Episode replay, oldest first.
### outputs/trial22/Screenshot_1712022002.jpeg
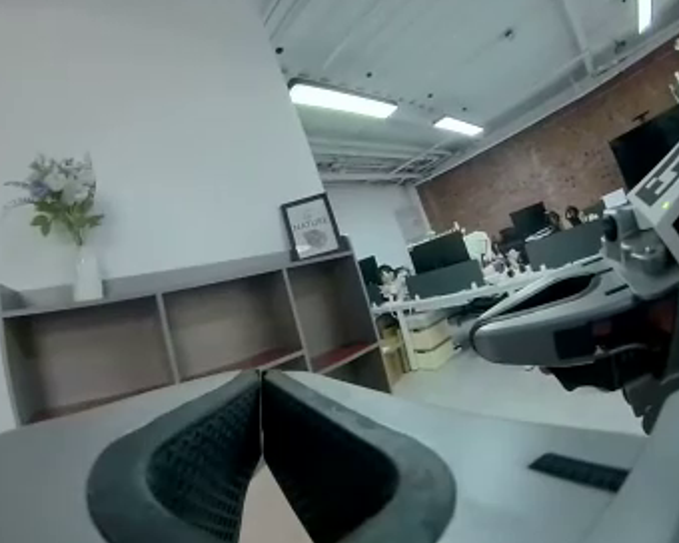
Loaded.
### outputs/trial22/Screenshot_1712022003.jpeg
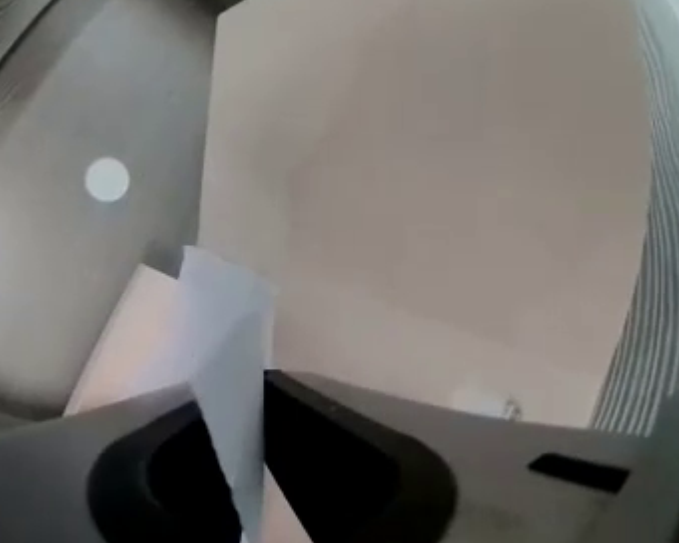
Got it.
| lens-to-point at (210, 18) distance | 1 foot |
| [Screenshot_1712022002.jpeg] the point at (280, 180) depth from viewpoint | 3 feet |
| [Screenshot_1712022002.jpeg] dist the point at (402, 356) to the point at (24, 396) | 12 feet |
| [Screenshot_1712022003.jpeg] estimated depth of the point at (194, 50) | 1 foot |
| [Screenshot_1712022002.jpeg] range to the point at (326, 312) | 3 feet |
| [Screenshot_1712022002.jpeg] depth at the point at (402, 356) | 12 feet |
